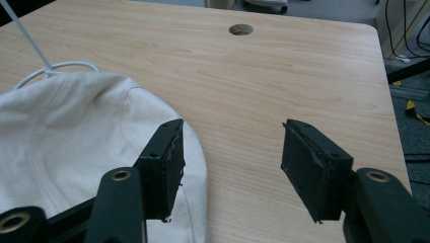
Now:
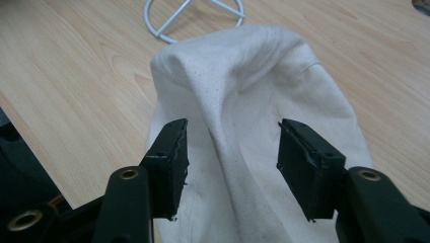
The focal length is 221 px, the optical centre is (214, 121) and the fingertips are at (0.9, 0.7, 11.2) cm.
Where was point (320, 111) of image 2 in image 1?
[153, 121]
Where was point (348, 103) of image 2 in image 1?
[173, 110]
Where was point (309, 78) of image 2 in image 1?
[132, 99]
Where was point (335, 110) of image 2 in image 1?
[160, 116]
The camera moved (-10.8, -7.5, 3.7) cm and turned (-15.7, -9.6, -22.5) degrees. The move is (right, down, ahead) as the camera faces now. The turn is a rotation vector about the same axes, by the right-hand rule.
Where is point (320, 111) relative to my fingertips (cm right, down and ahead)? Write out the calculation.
Same point in image 1: (153, 121)
Lens distortion: small
Corrected for the turn = (153, 121) rotated by (15.7, 9.6, 22.5) degrees = (205, 44)
Shift in x = 205 − 320 = -115 px
Pixels from centre = 205 − 214 = -9 px
Depth = (focal length × move right − pixels from centre × move ahead) ÷ shift = (221 × (-10.8) − (-9) × 3.7) ÷ (-115) = (-2386.8 − (-33.3)) ÷ (-115) = -2353.5 ÷ (-115) = 20.5 cm
Right of the camera = (x − centre x) × depth ÷ focal length = (320 − 214) × 20.5 ÷ 221 = 9.8 cm
Down from the camera = (y − centre y) × depth ÷ focal length = (111 − 121) × 20.5 ÷ 221 = -0.9 cm
From the fingertips = (right, down, depth) − fingertips = (9.8, -0.9, 20.5) − (0.9, 0.7, 11.2) = (8.9, -1.6, 9.3) cm
Between the fingers? no
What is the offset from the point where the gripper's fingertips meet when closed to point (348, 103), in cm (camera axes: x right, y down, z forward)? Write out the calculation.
Same point in image 1: (173, 110)
Lens distortion: small
Corrected for the turn = (173, 110) rotated by (15.7, 9.6, 22.5) degrees = (228, 40)
Shift in x = 228 − 348 = -120 px
Pixels from centre = 228 − 214 = 14 px
Depth = (focal length × move right − pixels from centre × move ahead) ÷ shift = (221 × (-10.8) − 14 × 3.7) ÷ (-120) = (-2386.8 − 51.8) ÷ (-120) = -2438.6 ÷ (-120) = 20.3 cm
Right of the camera = (x − centre x) × depth ÷ focal length = (348 − 214) × 20.3 ÷ 221 = 12.3 cm
Down from the camera = (y − centre y) × depth ÷ focal length = (103 − 121) × 20.3 ÷ 221 = -1.7 cm
From the fingertips = (right, down, depth) − fingertips = (12.3, -1.7, 20.3) − (0.9, 0.7, 11.2) = (11.4, -2.4, 9.1) cm
Between the fingers? no
